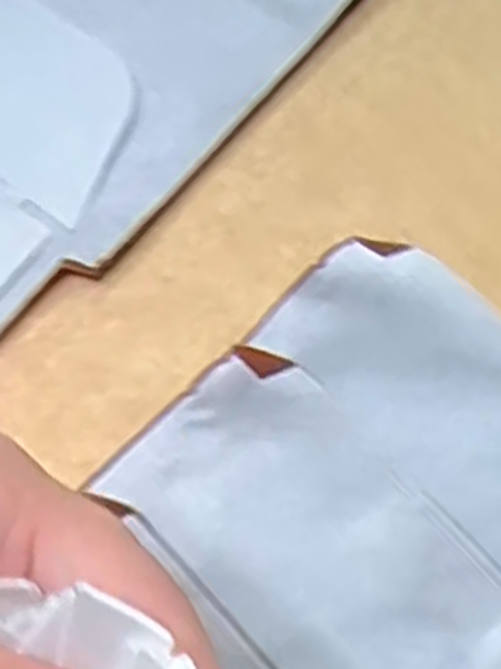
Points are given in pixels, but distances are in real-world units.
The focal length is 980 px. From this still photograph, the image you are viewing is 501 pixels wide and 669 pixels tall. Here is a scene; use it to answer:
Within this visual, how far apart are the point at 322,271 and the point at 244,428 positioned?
48 millimetres

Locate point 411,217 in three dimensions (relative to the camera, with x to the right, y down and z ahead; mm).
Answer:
(48, -34, 285)

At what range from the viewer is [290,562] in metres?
0.254

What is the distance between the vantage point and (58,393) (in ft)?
0.894

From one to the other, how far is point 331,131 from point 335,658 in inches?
5.85

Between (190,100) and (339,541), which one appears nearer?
(339,541)

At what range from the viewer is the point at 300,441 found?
0.861ft

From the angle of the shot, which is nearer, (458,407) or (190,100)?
(458,407)

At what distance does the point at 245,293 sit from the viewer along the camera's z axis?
0.280 m

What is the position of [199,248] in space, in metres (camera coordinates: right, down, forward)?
(-0.015, -0.025, 0.286)

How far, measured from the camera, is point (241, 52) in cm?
29.9

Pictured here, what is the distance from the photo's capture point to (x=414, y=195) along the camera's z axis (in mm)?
287

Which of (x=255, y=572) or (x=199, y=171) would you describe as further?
(x=199, y=171)

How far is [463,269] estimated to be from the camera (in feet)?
0.912

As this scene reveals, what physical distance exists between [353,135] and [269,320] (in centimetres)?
6.6

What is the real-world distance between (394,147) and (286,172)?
34 mm

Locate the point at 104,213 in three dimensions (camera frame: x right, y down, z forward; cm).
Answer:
(-4.2, -3.5, 28.3)

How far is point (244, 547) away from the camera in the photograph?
255 millimetres

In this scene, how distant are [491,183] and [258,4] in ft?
0.314

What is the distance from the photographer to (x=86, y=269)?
0.280 metres

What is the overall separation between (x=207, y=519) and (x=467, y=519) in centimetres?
6.7
